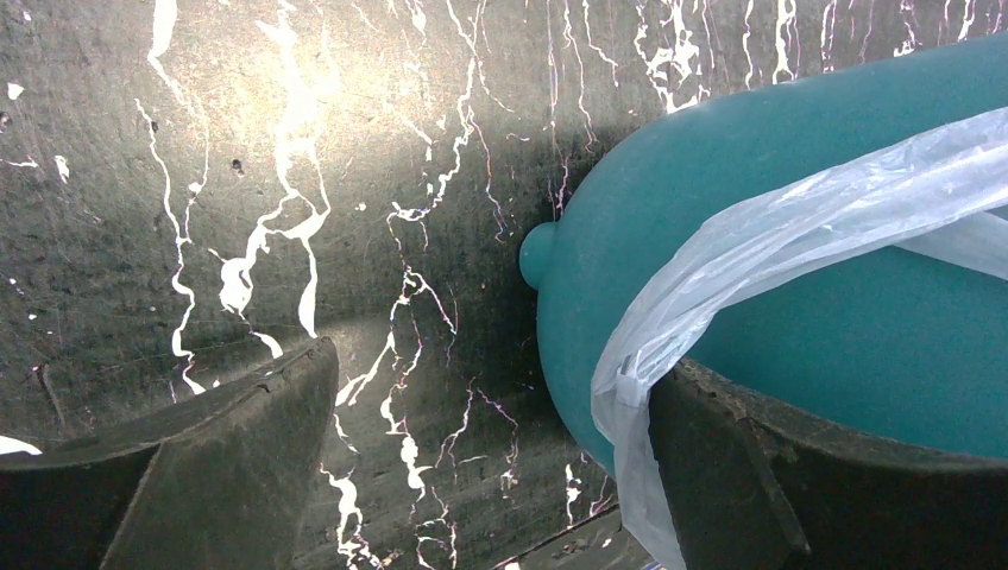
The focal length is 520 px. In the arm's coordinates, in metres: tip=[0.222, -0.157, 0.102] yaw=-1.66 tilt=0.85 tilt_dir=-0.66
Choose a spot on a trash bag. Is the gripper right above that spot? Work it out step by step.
Trash bag: at (912, 196)
Where the gripper would land: (378, 296)
Error right in the picture ≈ 0.056 m
Error up in the picture ≈ 0.045 m
Picture right, in the arm's axes = (cos(yaw), sin(yaw)) = (cos(-1.66), sin(-1.66)) = (-0.089, -0.996)
Picture up, in the arm's axes = (-sin(yaw), cos(yaw)) = (0.996, -0.089)
Move = error right * picture right + error up * picture up = 0.056 * (-0.089, -0.996) + 0.045 * (0.996, -0.089) = (0.040, -0.060) m
Target = tip + move = (0.222, -0.157) + (0.040, -0.060) = (0.262, -0.217) m
Distance to move = sqrt(0.040^2 + (-0.060)^2) = 0.072 m
Lined up (within 0.02 m)? 0.072 >= 0.02, so no
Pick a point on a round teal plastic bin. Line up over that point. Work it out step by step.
Round teal plastic bin: at (869, 343)
Where the gripper would land: (378, 296)
Error right in the picture ≈ 0.058 m
Error up in the picture ≈ 0.011 m, ignoring height (the point only appears below the landing spot because of the viewpoint)
Picture right, in the arm's axes = (cos(yaw), sin(yaw)) = (cos(-1.66), sin(-1.66)) = (-0.089, -0.996)
Picture up, in the arm's axes = (-sin(yaw), cos(yaw)) = (0.996, -0.089)
Move = error right * picture right + error up * picture up = 0.058 * (-0.089, -0.996) + 0.011 * (0.996, -0.089) = (0.006, -0.059) m
Target = tip + move = (0.222, -0.157) + (0.006, -0.059) = (0.228, -0.216) m
Distance to move = sqrt(0.006^2 + (-0.059)^2) = 0.059 m
Lined up before moving (within 0.02 m)? 0.059 >= 0.02, so no
